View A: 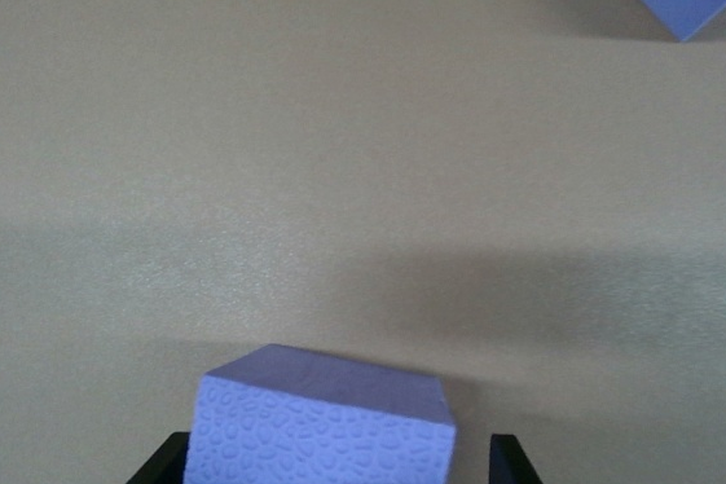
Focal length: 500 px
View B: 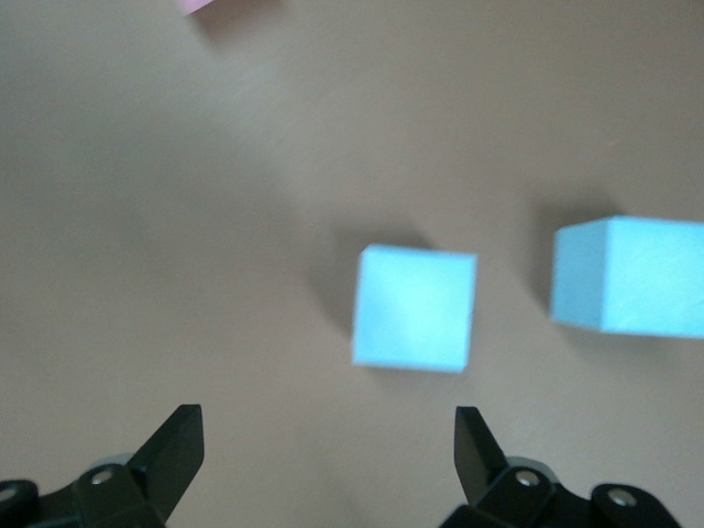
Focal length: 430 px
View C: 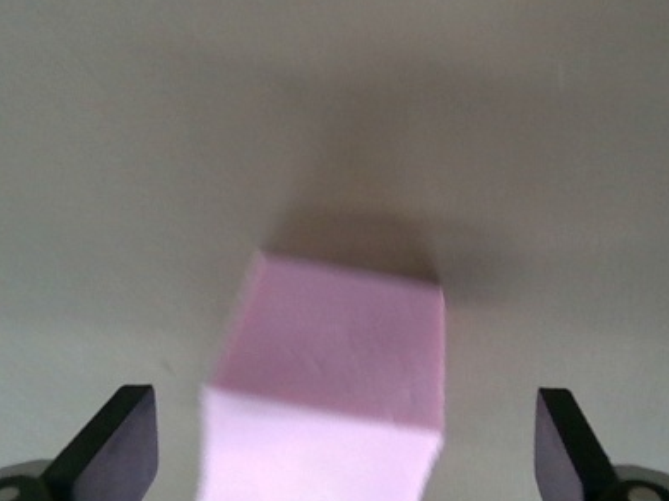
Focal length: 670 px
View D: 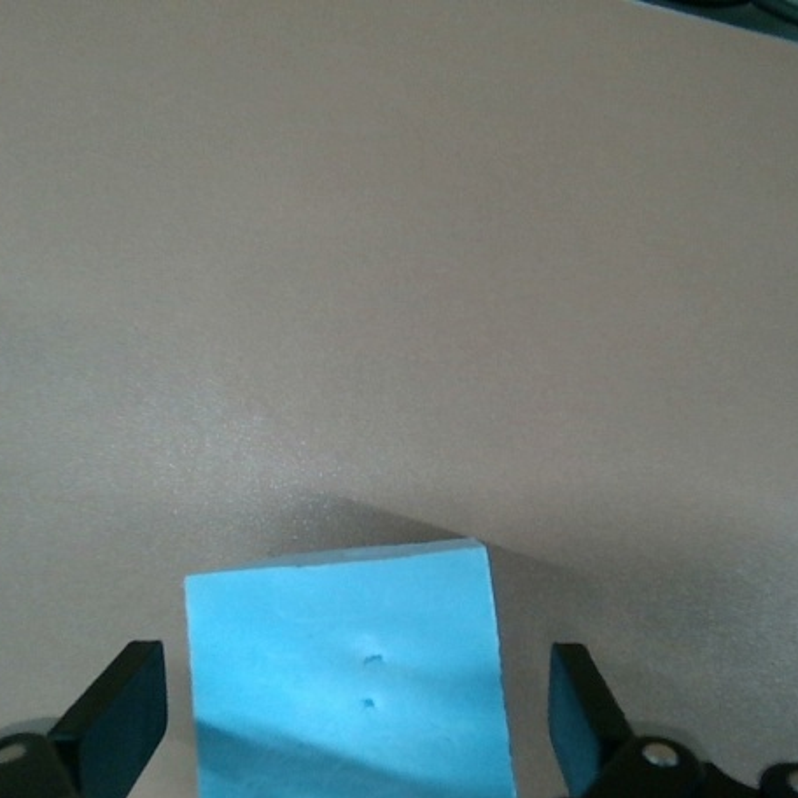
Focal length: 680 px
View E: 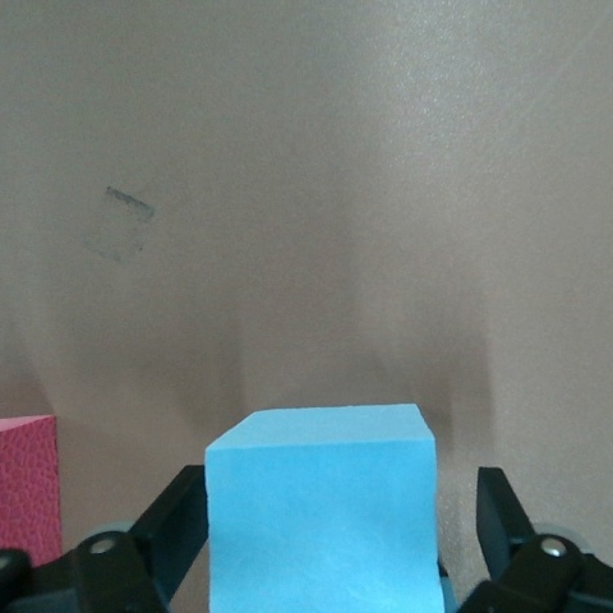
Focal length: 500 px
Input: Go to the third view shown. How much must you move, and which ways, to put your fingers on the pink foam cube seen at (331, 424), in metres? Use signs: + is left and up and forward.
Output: (+0.004, +0.000, +0.001)
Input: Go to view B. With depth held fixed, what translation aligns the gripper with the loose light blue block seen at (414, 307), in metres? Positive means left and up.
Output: (-0.041, +0.036)
